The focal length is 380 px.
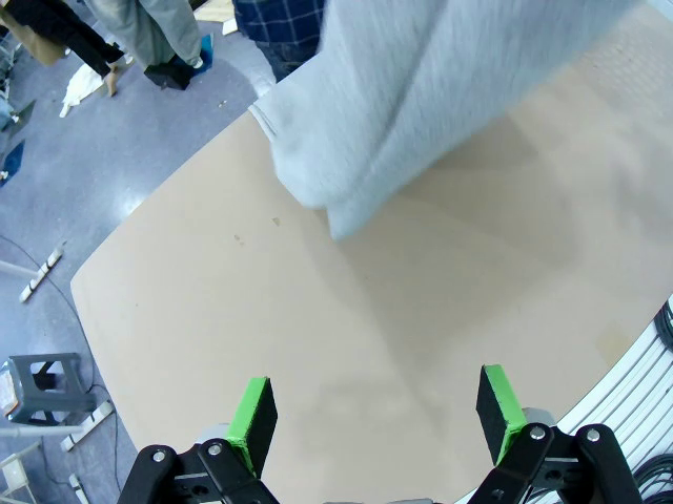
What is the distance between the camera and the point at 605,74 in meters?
0.414

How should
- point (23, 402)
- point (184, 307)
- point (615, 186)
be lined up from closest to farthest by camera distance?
point (615, 186) < point (184, 307) < point (23, 402)

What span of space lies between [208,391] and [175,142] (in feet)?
5.280

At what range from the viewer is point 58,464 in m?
1.484

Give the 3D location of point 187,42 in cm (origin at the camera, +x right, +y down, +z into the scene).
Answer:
(-78.2, -114.1, 169.1)

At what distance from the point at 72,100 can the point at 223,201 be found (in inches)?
100.65

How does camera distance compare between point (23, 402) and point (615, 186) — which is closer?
point (615, 186)

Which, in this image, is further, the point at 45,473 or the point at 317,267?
the point at 45,473

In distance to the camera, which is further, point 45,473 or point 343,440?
point 45,473

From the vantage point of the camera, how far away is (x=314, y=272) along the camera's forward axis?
45.1cm

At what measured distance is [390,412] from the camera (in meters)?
0.391

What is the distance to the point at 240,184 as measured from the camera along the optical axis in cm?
50.7

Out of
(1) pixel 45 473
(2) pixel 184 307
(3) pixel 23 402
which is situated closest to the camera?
(2) pixel 184 307

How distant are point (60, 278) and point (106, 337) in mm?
1690

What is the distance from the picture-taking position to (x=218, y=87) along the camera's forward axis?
1.754 m

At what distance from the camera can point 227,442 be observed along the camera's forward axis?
10.1 centimetres

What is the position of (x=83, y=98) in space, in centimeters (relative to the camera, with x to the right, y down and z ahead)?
(-174.8, -110.7, 207.1)

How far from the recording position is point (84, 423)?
145.2cm

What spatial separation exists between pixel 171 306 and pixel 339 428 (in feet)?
0.911

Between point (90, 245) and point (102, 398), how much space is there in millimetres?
791

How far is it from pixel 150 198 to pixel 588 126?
647 mm

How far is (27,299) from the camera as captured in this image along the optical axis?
1.781 meters

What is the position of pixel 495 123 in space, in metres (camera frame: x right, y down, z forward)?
(0.207, -0.172, 0.439)
